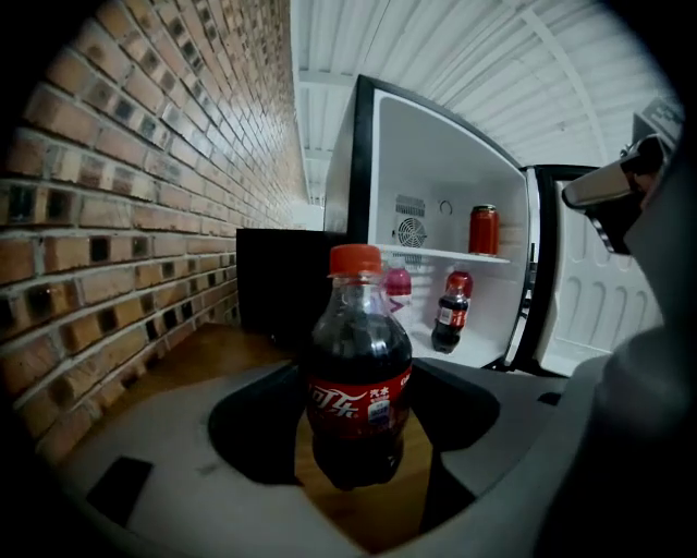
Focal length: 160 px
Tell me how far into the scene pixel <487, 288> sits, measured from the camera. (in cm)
Approximately 34.2 cm.

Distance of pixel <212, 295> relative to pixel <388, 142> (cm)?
Around 66.8 cm, point to point.

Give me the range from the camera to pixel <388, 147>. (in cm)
Approximately 24.0 cm.

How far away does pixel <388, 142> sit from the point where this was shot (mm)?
The depth is 223 mm.

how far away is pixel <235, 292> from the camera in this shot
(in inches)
I'd estimate 25.7 in.

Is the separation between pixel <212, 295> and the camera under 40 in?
yes

